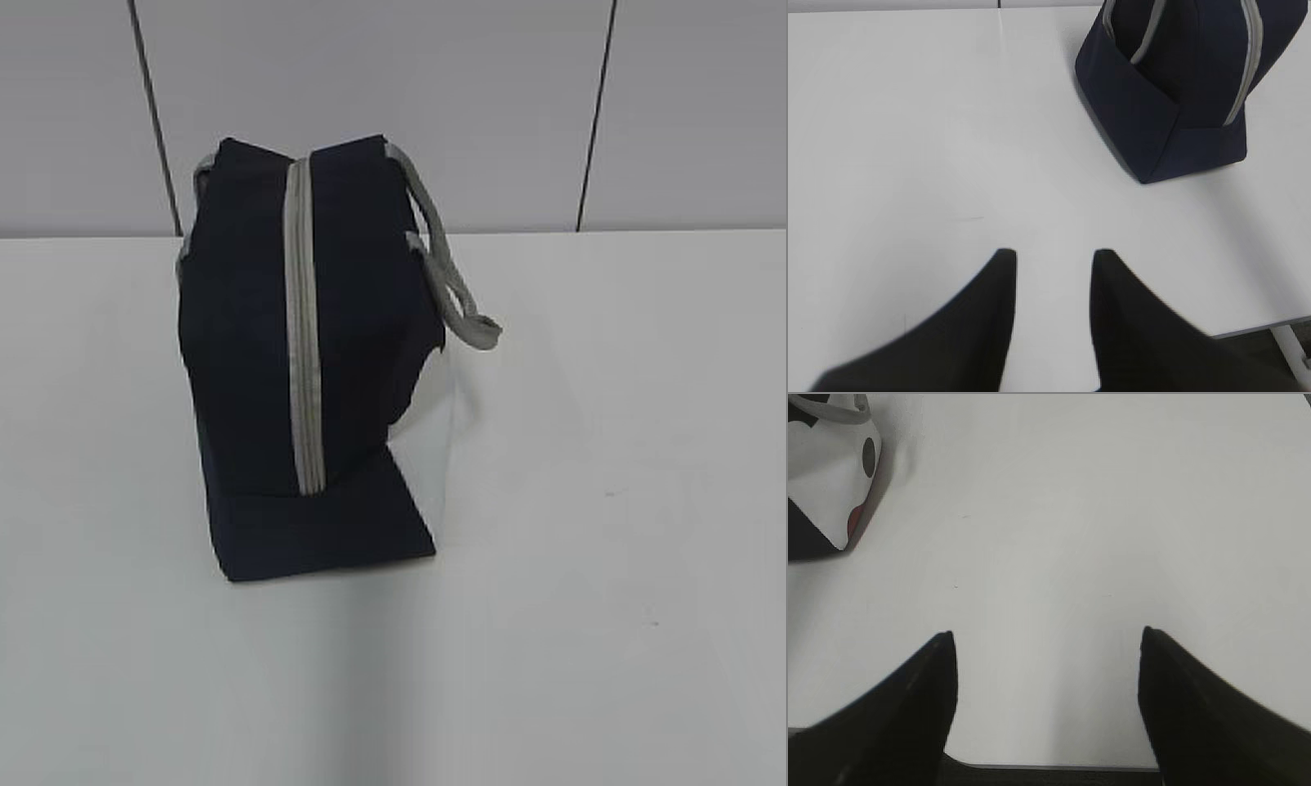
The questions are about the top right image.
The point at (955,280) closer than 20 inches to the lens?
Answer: yes
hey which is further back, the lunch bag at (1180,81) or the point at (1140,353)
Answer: the lunch bag at (1180,81)
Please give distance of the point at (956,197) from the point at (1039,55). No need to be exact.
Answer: 11 inches
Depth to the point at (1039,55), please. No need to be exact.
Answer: 24 inches
